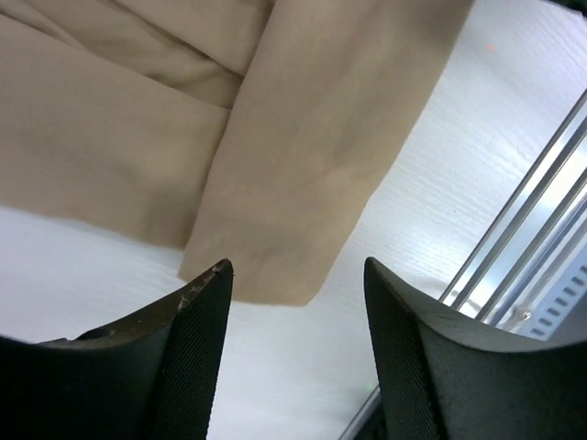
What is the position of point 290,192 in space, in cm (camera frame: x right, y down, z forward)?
(-0.5, -1.7, 20.5)

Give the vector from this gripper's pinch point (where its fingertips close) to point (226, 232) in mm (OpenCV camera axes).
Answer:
(-40, -12, 57)

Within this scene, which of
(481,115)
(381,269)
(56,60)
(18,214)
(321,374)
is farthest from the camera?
(321,374)

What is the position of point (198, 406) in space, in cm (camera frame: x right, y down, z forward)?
(-2.8, 5.1, 9.9)

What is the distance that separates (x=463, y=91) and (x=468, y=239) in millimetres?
107

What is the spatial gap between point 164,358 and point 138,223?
0.14 metres

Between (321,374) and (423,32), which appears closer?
(423,32)

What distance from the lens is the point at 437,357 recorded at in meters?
0.07

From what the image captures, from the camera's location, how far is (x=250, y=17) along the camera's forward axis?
0.566ft

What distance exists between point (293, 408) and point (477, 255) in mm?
188

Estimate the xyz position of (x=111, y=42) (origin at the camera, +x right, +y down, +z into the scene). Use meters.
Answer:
(-0.086, -0.082, 0.164)

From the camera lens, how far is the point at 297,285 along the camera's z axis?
9.27 inches

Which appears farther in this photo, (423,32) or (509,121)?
(509,121)

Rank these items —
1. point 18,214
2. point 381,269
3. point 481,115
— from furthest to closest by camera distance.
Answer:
point 481,115 → point 18,214 → point 381,269

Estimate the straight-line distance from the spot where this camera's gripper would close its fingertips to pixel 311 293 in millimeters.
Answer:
97

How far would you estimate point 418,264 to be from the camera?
264 millimetres

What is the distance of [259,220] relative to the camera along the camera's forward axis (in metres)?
0.21

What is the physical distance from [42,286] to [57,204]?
5.8 cm

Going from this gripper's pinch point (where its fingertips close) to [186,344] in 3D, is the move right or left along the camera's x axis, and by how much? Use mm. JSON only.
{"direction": "left", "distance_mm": 26}

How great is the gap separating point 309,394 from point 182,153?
212 mm

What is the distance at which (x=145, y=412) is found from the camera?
66 mm

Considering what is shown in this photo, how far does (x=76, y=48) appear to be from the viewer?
162 mm

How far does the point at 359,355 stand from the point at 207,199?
0.17 metres

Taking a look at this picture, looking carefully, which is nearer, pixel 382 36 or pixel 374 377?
pixel 382 36

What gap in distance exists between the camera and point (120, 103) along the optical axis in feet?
0.56

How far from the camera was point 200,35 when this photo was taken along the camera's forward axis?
170mm

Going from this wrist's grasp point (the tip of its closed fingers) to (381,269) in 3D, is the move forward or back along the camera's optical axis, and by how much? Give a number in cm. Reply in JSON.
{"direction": "back", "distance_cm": 2.2}
